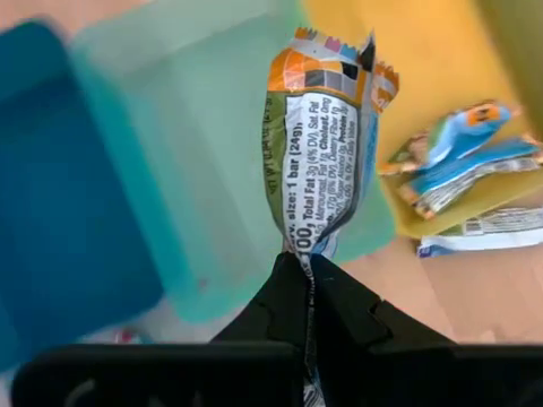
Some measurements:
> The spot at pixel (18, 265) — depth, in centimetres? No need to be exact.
I'd say 35 cm.
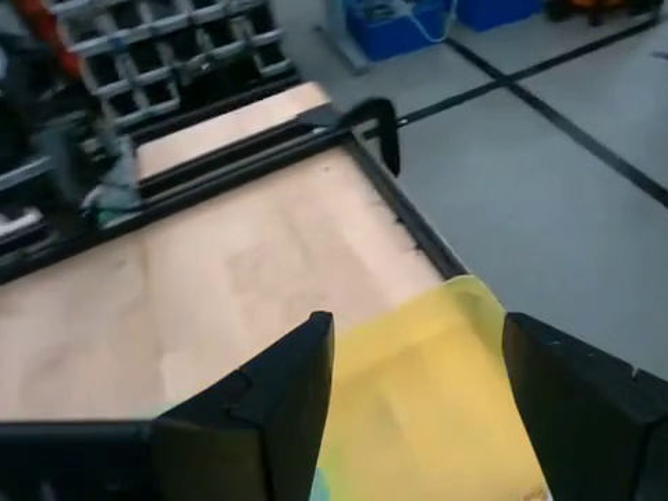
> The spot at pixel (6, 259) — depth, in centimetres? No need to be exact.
I'd say 62 cm.
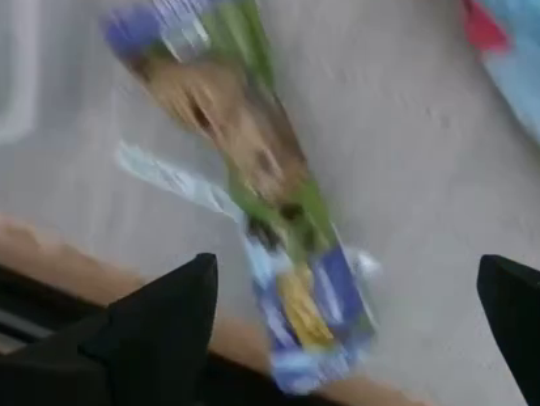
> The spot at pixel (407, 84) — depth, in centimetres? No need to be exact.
I'd say 12 cm.
